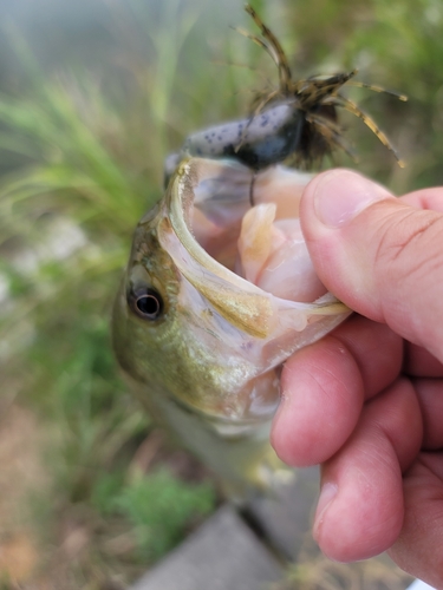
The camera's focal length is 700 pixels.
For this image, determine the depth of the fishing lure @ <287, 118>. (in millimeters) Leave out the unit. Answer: 163
